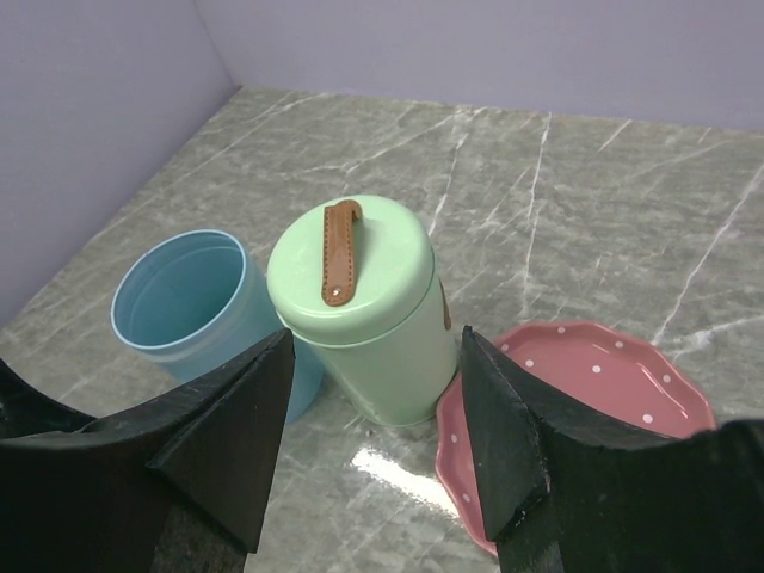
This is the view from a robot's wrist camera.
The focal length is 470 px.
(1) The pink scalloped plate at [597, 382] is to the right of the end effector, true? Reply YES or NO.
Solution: YES
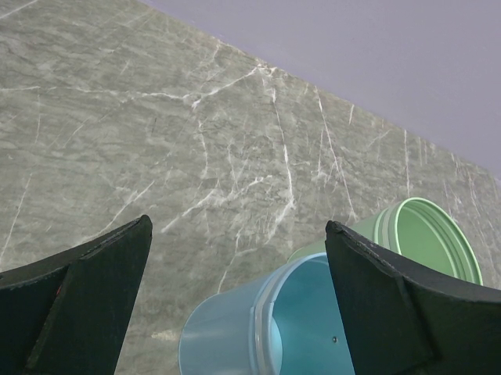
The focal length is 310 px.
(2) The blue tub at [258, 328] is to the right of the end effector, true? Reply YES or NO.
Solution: YES
